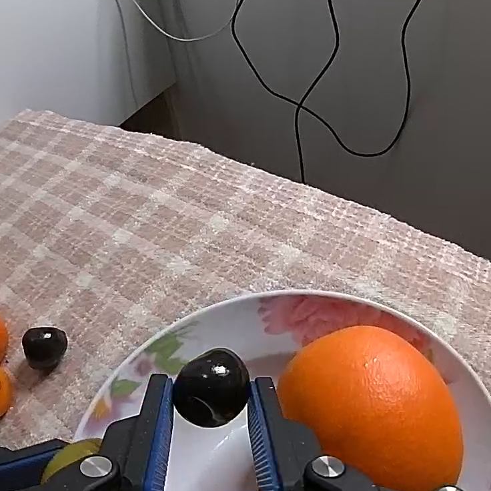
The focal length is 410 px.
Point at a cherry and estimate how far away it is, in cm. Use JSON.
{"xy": [211, 387], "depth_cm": 11.2}
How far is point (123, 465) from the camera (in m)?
0.080
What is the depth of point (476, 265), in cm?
20.7
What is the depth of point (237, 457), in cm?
16.7
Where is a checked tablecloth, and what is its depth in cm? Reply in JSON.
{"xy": [135, 216], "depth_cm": 27.0}
